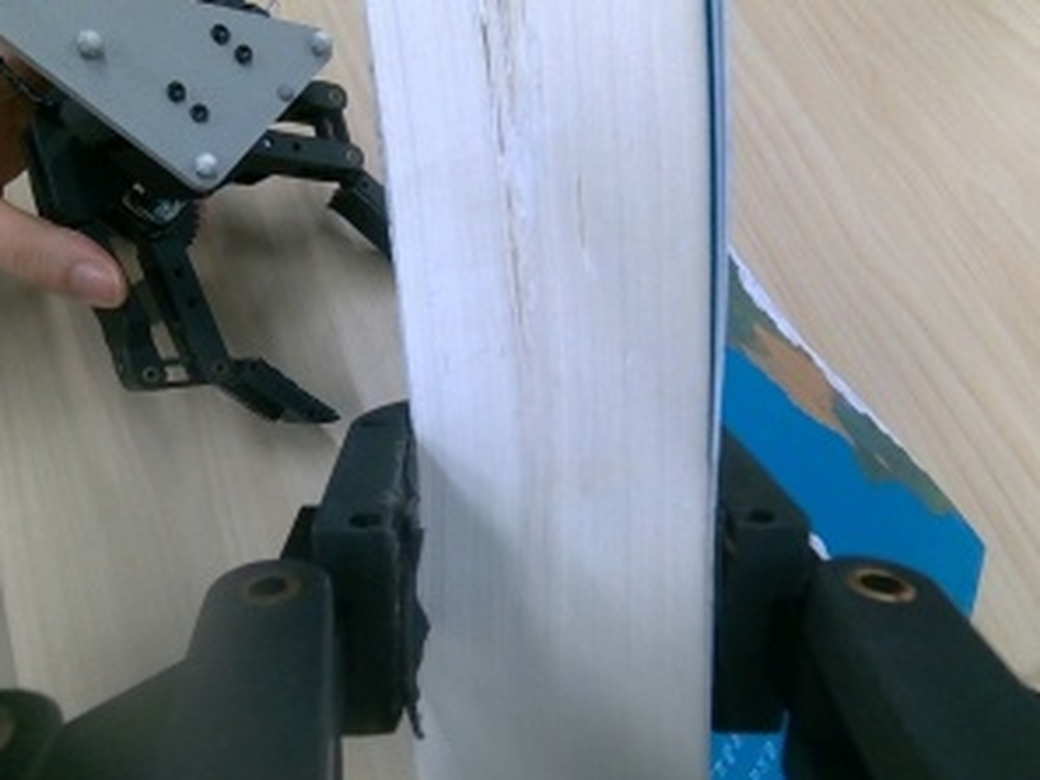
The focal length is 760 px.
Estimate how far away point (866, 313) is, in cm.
30.7
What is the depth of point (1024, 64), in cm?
34.9
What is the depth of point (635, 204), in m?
0.08
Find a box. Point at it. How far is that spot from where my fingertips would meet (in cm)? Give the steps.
Where the fingertips would meet: at (524, 463), depth ≈ 11.2 cm
Box: at (555, 421), depth ≈ 8.4 cm
Ahead = object depth - fingertip depth = 8.4 - 11.2 = -2.8 cm
Right of the fingertips ≈ 0.1 cm
Down from the fingertips ≈ -0.6 cm
Distance = sqrt(ahead^2 + right^2 + down^2) = sqrt((-2.8)^2 + 0.1^2 + (-0.6)^2) = 2.9 cm
